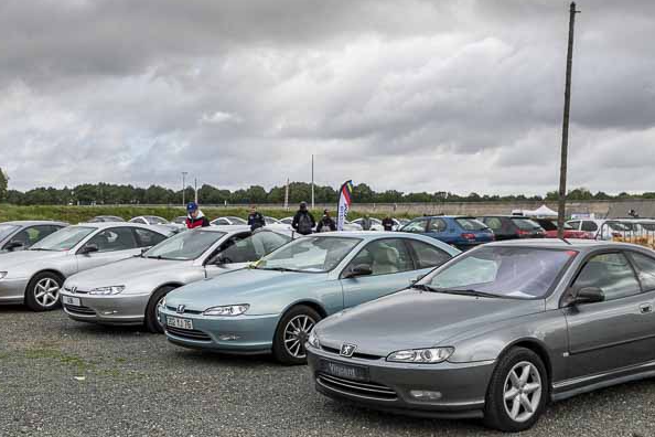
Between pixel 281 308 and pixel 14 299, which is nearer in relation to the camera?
pixel 281 308

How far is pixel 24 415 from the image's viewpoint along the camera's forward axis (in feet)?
19.5

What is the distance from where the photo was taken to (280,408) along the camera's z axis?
20.5ft

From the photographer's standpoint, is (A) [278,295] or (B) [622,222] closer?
(A) [278,295]

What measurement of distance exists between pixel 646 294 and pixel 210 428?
3.93 metres

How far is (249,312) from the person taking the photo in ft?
25.6

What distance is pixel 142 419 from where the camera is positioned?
5.83 meters

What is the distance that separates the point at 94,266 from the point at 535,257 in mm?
8593

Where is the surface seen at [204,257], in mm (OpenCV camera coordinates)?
(-1709, 545, 10570)

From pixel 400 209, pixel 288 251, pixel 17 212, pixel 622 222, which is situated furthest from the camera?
pixel 400 209

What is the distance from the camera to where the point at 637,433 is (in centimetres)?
560

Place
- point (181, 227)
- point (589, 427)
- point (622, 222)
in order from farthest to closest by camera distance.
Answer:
point (622, 222)
point (181, 227)
point (589, 427)

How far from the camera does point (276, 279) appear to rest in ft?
27.4

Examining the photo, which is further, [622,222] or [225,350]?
[622,222]

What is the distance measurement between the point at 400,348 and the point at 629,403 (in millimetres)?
2339

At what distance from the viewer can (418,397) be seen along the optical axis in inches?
210

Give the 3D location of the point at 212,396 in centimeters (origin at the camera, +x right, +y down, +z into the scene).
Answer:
(-101, 156, 665)

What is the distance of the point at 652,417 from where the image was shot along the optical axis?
603cm

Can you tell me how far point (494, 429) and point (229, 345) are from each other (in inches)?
124

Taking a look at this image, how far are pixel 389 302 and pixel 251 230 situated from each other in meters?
4.96

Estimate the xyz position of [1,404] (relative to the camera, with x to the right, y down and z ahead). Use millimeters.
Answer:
(-2714, 1548, 6276)

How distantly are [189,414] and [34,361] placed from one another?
3.03 m

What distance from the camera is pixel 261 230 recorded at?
36.5ft
